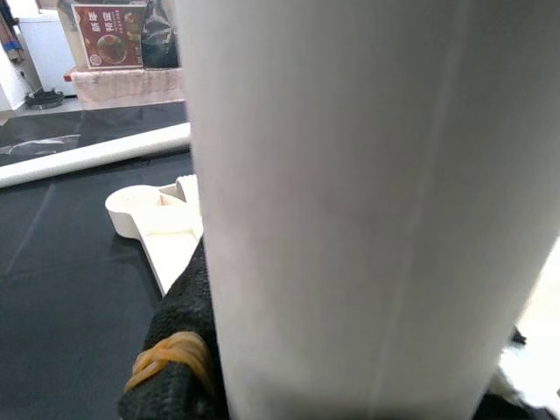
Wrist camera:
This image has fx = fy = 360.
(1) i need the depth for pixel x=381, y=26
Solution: 1.4 inches
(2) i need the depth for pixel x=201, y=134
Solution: 1.9 inches
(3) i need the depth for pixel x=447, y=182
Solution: 1.6 inches
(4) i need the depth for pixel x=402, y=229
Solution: 1.8 inches
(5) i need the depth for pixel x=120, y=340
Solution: 10.5 inches
